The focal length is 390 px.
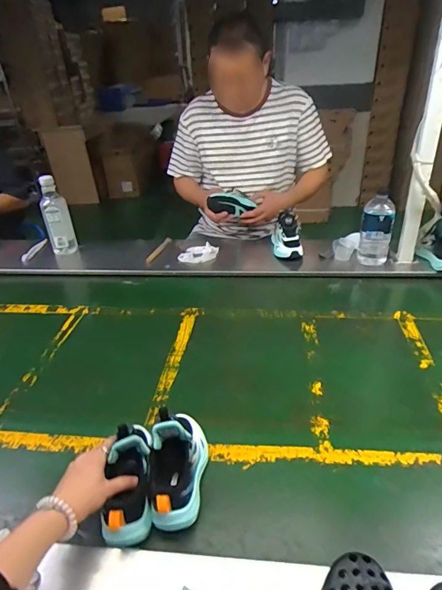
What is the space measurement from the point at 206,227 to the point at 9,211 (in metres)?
0.769

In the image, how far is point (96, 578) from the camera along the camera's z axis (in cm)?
48.4

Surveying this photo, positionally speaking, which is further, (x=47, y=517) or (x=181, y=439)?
(x=181, y=439)

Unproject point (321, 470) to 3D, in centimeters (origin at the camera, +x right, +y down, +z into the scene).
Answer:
(15.8, 27.7, 61.0)

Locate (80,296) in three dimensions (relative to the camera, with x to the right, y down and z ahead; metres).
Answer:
(-0.440, 0.007, 1.243)

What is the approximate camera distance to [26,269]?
1.209m

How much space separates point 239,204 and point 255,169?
21.8cm

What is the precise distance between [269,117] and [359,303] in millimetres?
748

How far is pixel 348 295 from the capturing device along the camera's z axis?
1060mm

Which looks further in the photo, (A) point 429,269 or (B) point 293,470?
(A) point 429,269

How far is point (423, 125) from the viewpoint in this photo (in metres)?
0.963

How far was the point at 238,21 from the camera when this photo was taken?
3.993 feet

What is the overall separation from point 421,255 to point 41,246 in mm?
1198

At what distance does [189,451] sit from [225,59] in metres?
1.163

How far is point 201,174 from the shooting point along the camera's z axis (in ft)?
5.043

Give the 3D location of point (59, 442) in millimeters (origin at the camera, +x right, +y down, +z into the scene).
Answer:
(-281, 257, 682)

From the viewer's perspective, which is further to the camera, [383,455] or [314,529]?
[383,455]

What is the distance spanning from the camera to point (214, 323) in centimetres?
95.9

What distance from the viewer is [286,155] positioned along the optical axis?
1450mm

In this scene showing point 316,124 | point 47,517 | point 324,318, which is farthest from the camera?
point 316,124

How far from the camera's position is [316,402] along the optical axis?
730mm

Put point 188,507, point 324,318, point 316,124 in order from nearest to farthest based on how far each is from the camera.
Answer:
1. point 188,507
2. point 324,318
3. point 316,124

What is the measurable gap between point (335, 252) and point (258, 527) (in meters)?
0.832
